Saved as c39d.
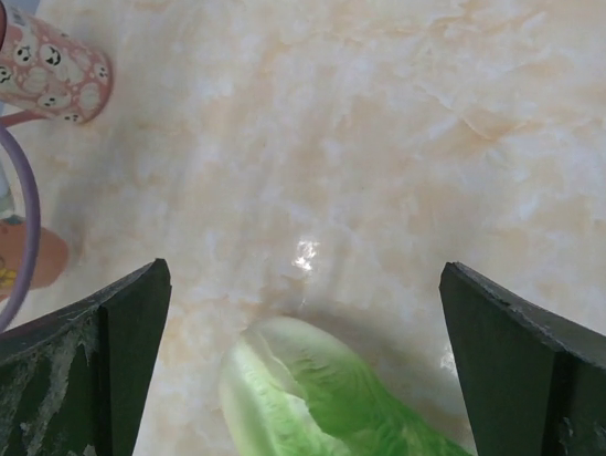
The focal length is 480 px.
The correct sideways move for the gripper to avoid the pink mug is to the right.
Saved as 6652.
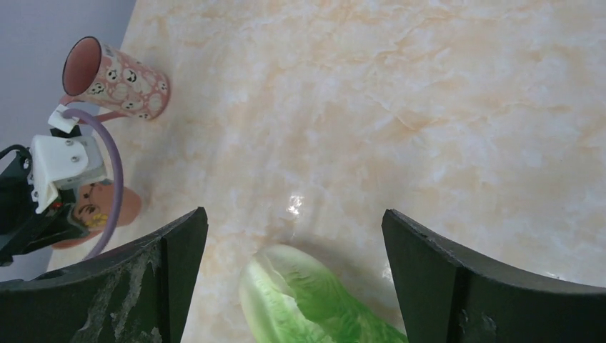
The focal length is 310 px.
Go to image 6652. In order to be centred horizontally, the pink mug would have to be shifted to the right.
